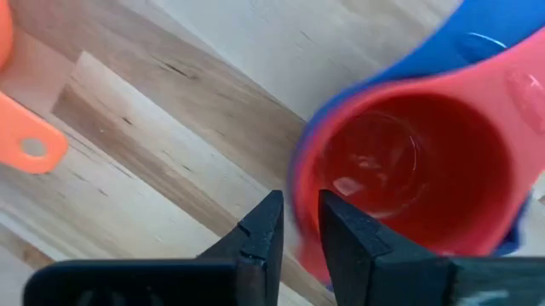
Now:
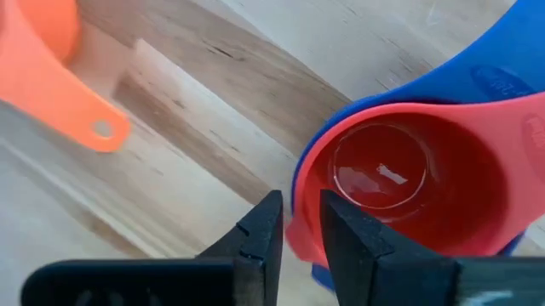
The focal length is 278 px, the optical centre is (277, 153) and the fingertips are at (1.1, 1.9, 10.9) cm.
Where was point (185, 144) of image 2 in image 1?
[134, 164]
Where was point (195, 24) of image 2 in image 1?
[144, 39]
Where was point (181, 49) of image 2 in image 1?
[130, 65]
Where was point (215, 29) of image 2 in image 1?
[166, 45]
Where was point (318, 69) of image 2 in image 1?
[272, 91]
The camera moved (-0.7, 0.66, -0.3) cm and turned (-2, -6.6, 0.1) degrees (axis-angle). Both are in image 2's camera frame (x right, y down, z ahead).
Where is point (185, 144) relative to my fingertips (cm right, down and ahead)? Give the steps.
Same point in image 1: (134, 164)
Lens distortion: small
With the camera's turn undone = (134, 164) rotated by (2, 6.6, -0.1) degrees = (172, 154)
Shift in x = 172 - 185 = -13 px
Pixels from centre = 172 - 277 = -105 px
Depth = (focal length * move right - pixels from centre * move ahead) / shift = (278 * (-0.7) - (-105) * (-0.3)) / (-13) = (-194.6 - 31.5) / (-13) = -226.1 / (-13) = 17.4 cm
Right of the camera = (x - centre x) * depth / focal length = (185 - 277) * 17.4 / 278 = -5.8 cm
Down from the camera = (y - centre y) * depth / focal length = (144 - 153) * 17.4 / 278 = -0.6 cm
Offset = (right, down, depth) - fingertips = (-5.8, -0.6, 17.4) - (1.1, 1.9, 10.9) = (-6.9, -2.5, 6.5) cm
Would closing now pinch that exact spot? no
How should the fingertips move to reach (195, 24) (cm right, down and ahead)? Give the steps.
Same point in image 1: (144, 39)
Lens distortion: small, but there's too little parallax to triangulate reliably
Depth: about 15.5 cm
Right of the camera = (x - centre x) * depth / focal length = (195 - 277) * 15.5 / 278 = -4.6 cm
Down from the camera = (y - centre y) * depth / focal length = (24 - 153) * 15.5 / 278 = -7.2 cm
Offset = (right, down, depth) - fingertips = (-4.6, -7.2, 15.5) - (1.1, 1.9, 10.9) = (-5.7, -9.1, 4.6) cm
Would closing now pinch that exact spot? no
